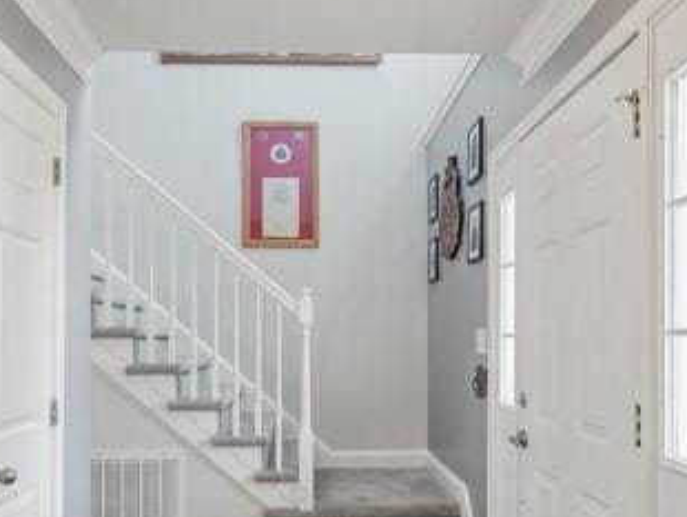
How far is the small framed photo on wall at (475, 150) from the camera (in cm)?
361.1
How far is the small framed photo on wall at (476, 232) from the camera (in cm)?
368.6
